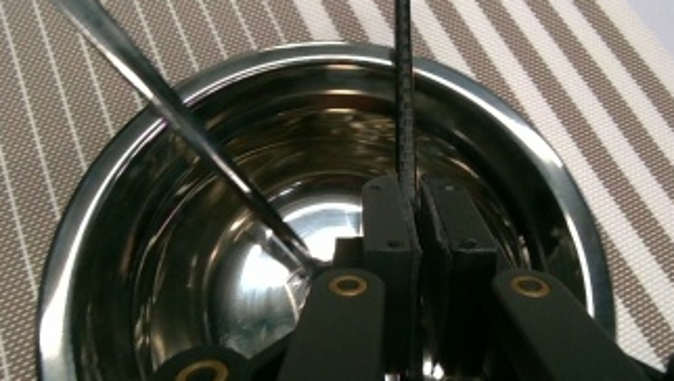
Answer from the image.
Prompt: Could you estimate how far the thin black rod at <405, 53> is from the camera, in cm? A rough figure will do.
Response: 13 centimetres

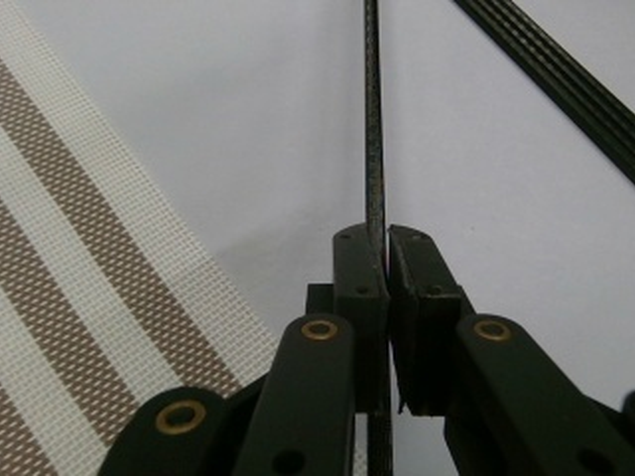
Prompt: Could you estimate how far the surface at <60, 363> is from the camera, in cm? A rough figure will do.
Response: 12 centimetres

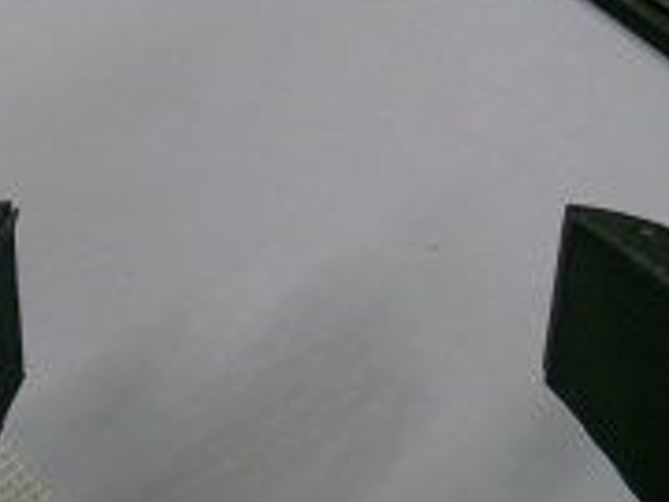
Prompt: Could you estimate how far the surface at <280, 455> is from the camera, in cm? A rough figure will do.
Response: 12 centimetres

